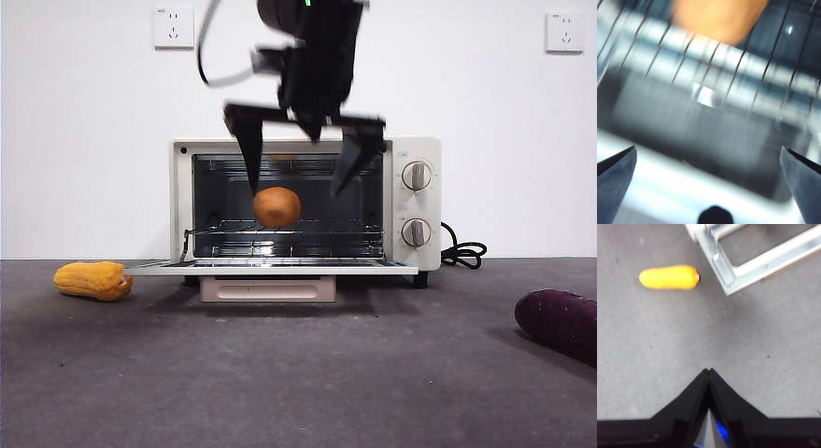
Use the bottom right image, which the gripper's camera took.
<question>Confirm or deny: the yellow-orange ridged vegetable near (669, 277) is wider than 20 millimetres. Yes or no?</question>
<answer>Yes.</answer>
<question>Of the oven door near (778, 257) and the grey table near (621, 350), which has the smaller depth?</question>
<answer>The oven door.</answer>
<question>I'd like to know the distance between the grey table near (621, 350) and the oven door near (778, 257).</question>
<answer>366 millimetres.</answer>
